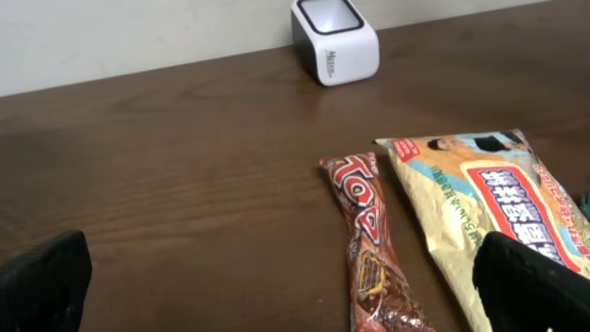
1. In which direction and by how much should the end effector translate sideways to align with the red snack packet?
The horizontal offset in the image from the tool tip to the red snack packet is 6.4 centimeters to the right.
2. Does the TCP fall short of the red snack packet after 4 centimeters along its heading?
Yes.
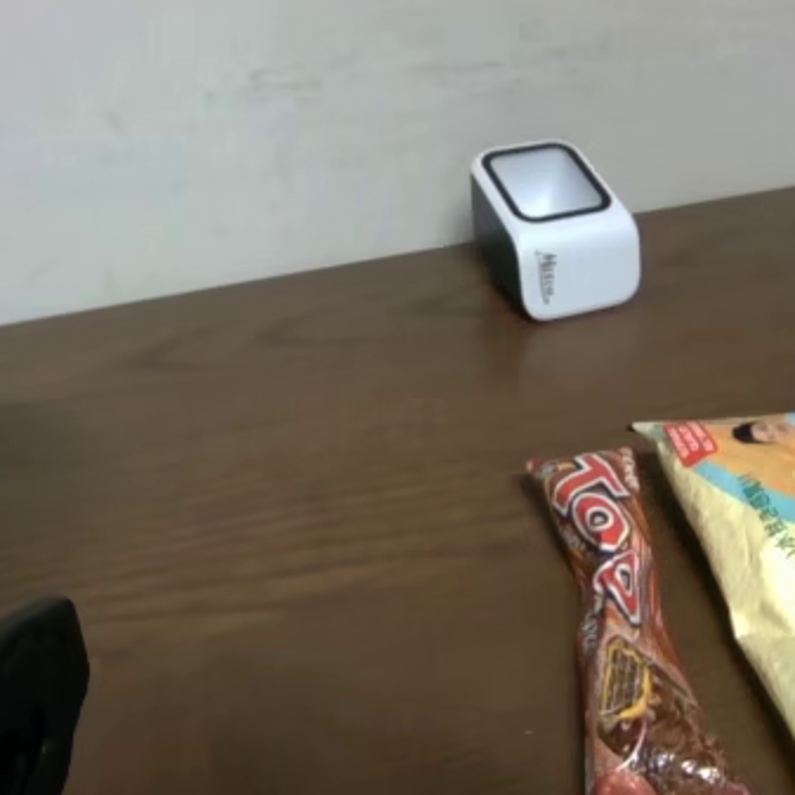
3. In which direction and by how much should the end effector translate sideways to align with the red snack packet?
The horizontal offset in the image from the tool tip to the red snack packet is 6.4 centimeters to the right.
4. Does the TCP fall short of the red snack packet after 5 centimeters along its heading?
Yes.
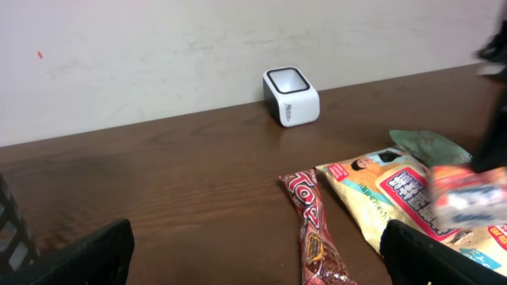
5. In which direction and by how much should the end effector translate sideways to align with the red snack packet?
The horizontal offset in the image from the tool tip to the red snack packet is 6.5 centimeters to the right.
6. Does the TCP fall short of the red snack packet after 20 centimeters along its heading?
No.
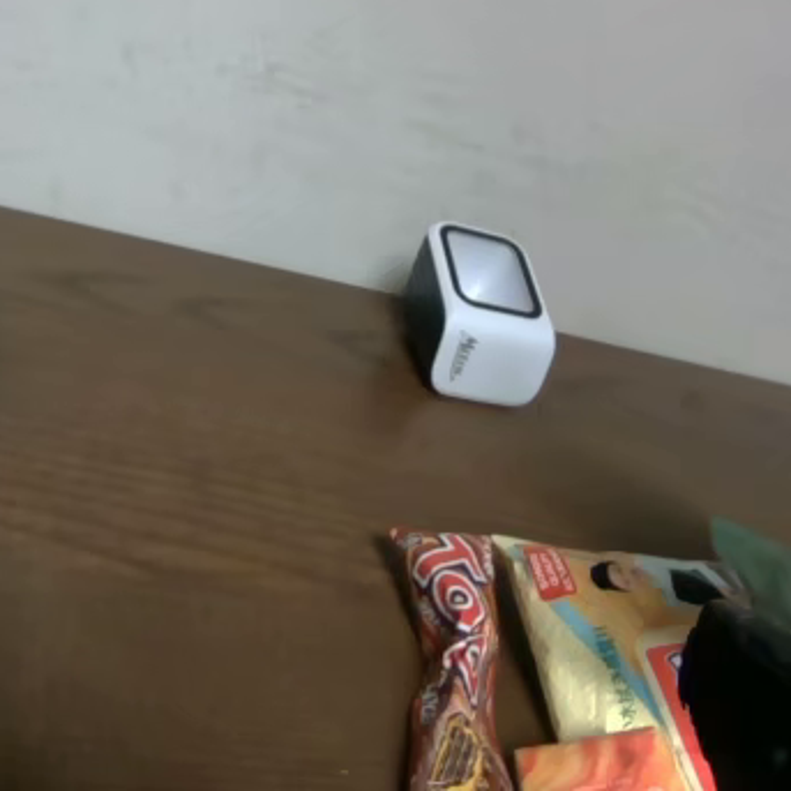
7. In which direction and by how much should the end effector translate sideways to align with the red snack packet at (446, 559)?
The horizontal offset in the image from the tool tip to the red snack packet at (446, 559) is 5.8 centimeters to the right.
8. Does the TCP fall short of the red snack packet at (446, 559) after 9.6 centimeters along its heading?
Yes.
